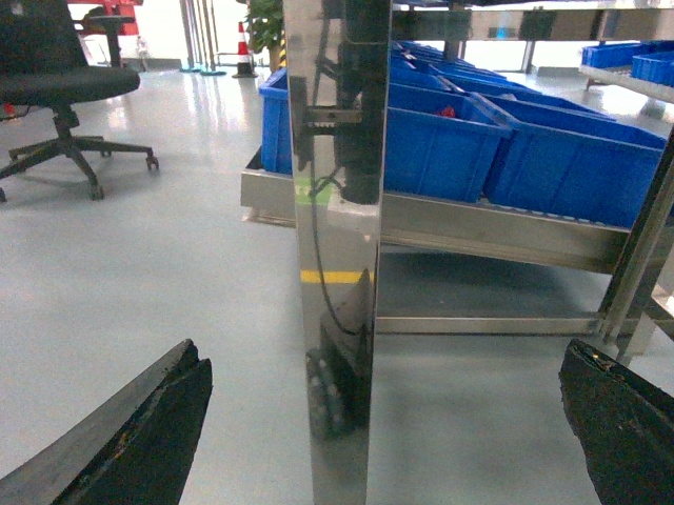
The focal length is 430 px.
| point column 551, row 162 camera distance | 32.8 inches. |
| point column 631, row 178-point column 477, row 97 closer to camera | Point column 631, row 178. |
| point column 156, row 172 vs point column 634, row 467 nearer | Point column 634, row 467. |
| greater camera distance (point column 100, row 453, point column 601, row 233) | Point column 601, row 233. |
